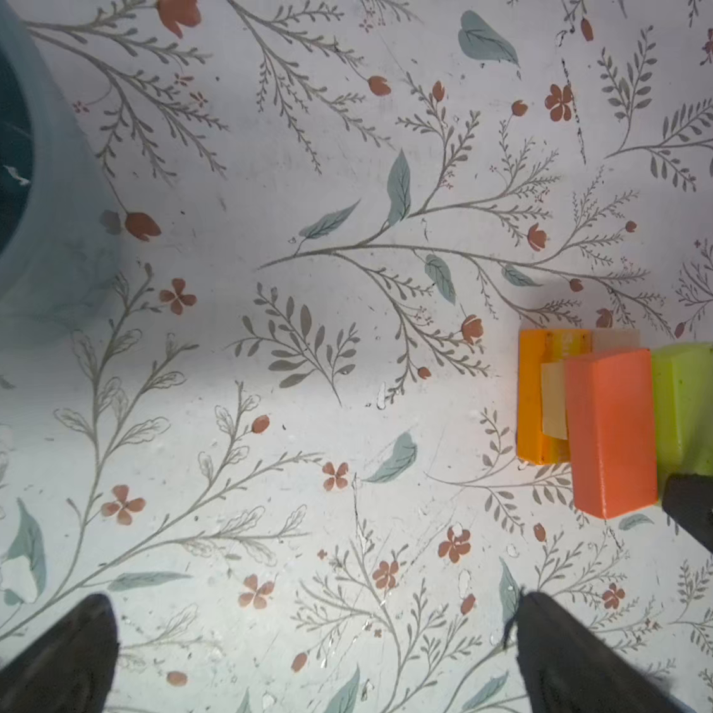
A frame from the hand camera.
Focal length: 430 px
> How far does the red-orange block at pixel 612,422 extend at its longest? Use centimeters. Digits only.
6.2
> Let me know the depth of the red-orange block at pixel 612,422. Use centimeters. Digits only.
16.6
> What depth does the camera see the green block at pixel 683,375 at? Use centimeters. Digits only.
17.0
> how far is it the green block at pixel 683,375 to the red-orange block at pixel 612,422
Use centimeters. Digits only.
3.6
